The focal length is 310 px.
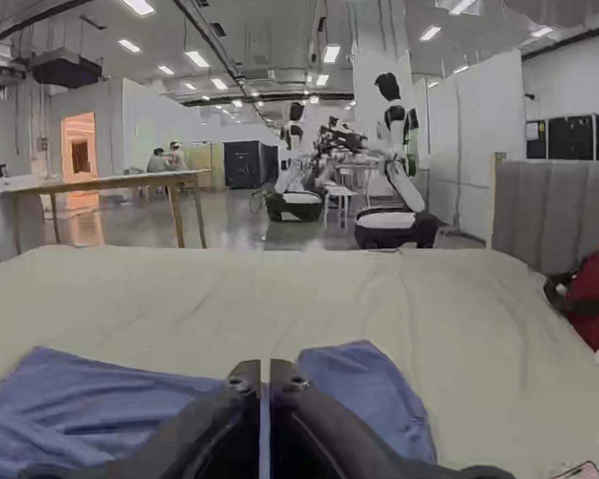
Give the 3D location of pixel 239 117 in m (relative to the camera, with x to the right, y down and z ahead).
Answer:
(-1.587, -3.301, 7.924)

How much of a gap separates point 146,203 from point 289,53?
5805mm

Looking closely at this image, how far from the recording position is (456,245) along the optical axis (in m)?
2.797

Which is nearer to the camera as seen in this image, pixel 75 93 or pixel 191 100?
pixel 75 93

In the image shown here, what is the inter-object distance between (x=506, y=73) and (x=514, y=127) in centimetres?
49.9

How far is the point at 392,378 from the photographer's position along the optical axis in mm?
419

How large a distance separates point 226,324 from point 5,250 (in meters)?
2.650

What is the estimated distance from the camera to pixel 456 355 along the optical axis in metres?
0.477

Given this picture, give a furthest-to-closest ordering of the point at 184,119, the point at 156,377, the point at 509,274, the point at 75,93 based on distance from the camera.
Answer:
the point at 184,119, the point at 75,93, the point at 509,274, the point at 156,377

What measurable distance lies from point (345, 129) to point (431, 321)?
198.8cm

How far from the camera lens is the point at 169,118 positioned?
25.062 feet

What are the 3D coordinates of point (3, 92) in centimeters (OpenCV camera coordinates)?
(-703.8, -358.4, 462.2)

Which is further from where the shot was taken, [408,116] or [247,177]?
[247,177]

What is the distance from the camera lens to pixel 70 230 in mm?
4013

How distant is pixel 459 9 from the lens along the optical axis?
5816 millimetres

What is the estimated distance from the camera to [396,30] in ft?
16.555

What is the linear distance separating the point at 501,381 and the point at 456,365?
0.081 metres

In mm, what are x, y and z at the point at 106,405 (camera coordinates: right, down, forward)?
(-249, 226, 324)

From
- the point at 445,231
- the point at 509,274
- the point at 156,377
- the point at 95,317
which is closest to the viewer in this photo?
the point at 156,377

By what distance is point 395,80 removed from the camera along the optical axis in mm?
2365

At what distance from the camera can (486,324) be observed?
1.851ft

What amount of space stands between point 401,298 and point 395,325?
140 millimetres

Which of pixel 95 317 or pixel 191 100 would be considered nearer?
pixel 95 317
